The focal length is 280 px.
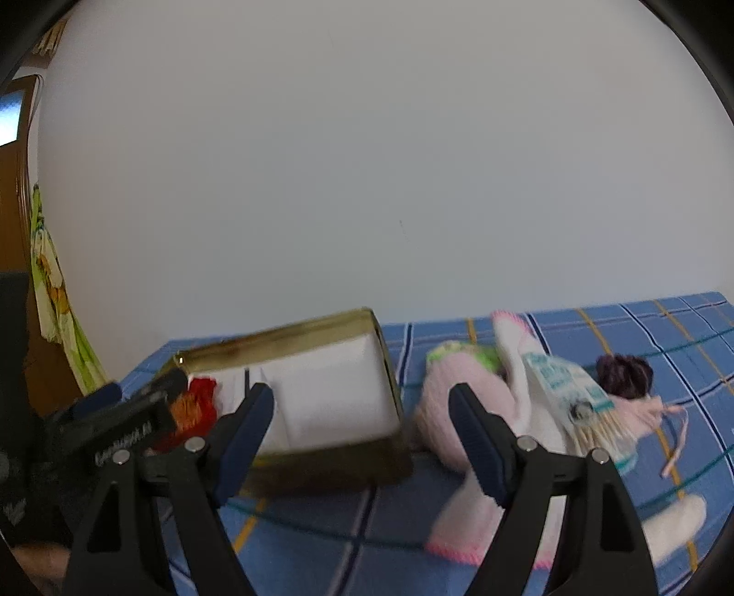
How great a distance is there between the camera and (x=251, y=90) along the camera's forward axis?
0.846 feet

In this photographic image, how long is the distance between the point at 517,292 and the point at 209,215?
1.441 ft

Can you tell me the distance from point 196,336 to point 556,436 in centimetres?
57.5

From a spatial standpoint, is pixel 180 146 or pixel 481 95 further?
pixel 180 146

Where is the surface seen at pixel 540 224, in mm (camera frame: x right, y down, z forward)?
(205, -99, 259)

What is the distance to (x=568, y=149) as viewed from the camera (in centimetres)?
20.6

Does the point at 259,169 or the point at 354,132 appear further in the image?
the point at 259,169

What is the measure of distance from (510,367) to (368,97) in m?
0.299

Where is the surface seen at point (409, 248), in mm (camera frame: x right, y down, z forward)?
(58, -74, 316)

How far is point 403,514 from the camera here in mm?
137

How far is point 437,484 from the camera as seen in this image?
0.496ft

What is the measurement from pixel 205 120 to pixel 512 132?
0.400 metres

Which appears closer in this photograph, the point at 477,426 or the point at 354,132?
the point at 477,426

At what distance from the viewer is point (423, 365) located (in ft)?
0.891

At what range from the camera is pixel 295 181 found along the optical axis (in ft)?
1.021

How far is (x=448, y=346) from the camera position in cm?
24.7

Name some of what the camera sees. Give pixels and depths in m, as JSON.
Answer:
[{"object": "label", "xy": [564, 380], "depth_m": 0.142}, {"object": "pouch", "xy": [194, 403], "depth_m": 0.231}]

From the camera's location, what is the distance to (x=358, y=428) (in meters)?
0.210
